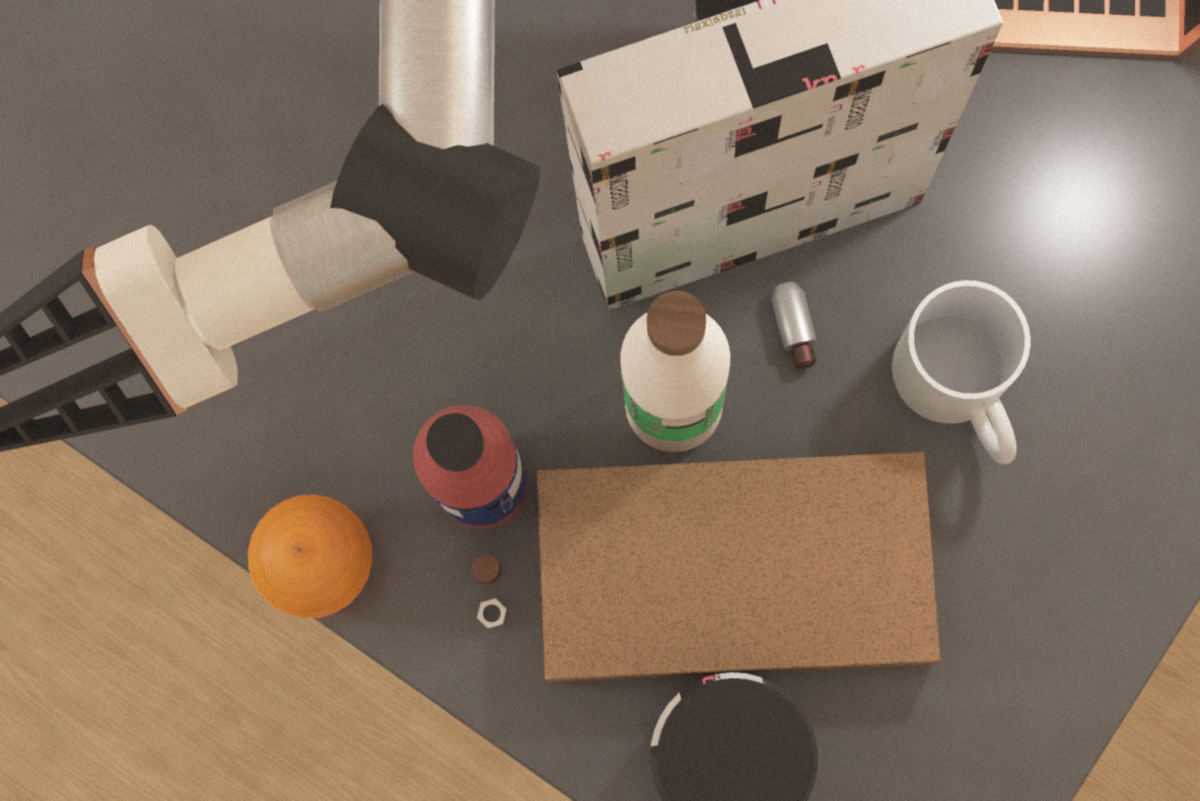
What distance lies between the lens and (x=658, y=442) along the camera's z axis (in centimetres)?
116.1

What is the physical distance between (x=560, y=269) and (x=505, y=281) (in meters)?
0.04

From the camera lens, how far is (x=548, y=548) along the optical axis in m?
1.15

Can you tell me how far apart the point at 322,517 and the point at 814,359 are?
312mm

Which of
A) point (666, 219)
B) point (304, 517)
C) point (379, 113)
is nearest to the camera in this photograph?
point (379, 113)

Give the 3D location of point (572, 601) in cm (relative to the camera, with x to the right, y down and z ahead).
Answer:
(-1.6, 11.8, 113.8)

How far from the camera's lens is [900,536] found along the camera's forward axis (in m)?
1.14

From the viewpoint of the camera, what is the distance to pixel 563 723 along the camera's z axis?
45.63 inches

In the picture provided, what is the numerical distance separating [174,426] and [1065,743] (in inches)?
22.62

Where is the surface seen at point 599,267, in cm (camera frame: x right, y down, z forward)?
(0.0, -7.8, 113.7)

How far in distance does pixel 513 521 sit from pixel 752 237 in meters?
0.23

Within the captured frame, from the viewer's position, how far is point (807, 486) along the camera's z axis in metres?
1.15

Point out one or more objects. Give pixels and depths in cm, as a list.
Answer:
- box (736, 567): 113.9 cm
- bottle (471, 466): 103.9 cm

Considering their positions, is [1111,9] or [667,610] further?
[1111,9]

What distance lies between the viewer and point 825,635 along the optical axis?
1.13 m

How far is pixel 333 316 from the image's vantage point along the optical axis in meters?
1.21

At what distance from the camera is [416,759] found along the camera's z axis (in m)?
1.89

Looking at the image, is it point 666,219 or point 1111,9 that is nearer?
point 666,219
